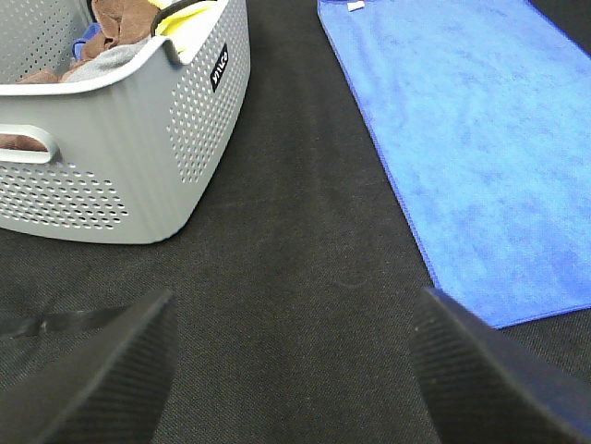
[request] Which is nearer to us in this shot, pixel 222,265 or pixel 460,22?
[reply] The nearer one is pixel 222,265.
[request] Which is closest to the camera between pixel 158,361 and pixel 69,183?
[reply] I'd say pixel 158,361.
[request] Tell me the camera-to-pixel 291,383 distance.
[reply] 350 mm, roughly.
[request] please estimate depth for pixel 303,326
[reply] Roughly 379 mm.
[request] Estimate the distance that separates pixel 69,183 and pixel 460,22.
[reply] Somewhere around 573 mm.
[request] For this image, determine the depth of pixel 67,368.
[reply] Pixel 67,368 sits about 79 mm away.
